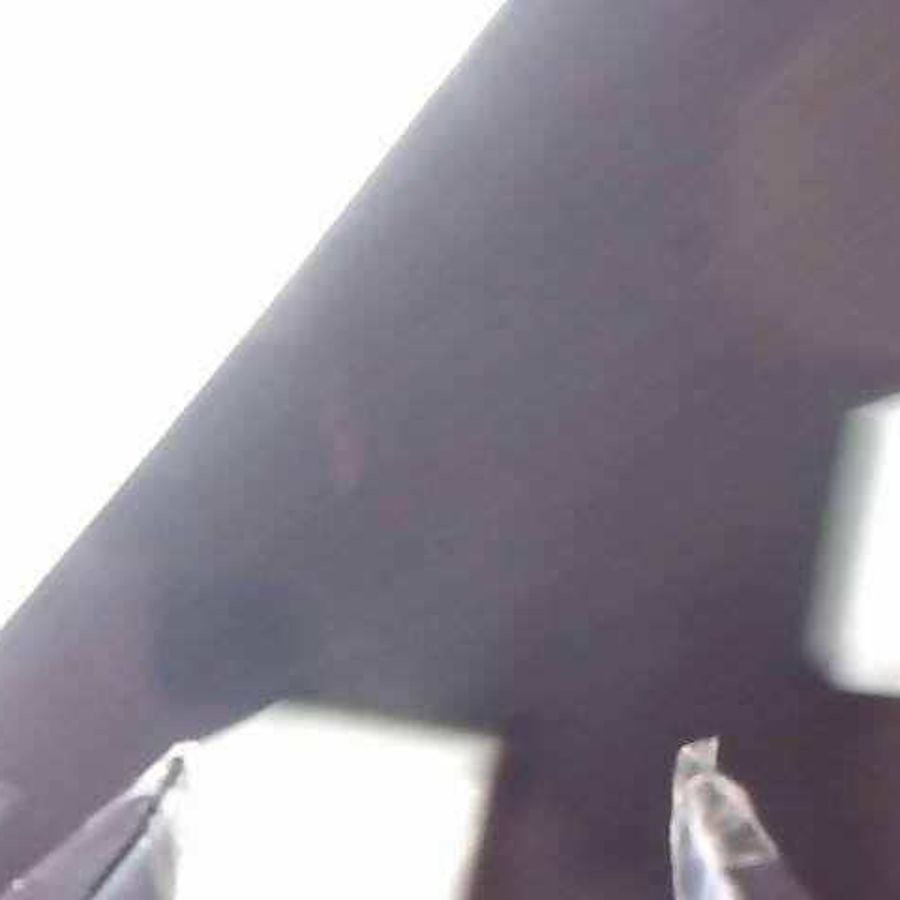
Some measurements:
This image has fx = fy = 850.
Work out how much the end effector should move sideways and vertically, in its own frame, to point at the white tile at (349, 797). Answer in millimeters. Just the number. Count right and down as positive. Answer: [-22, 56]
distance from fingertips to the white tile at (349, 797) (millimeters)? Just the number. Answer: 75
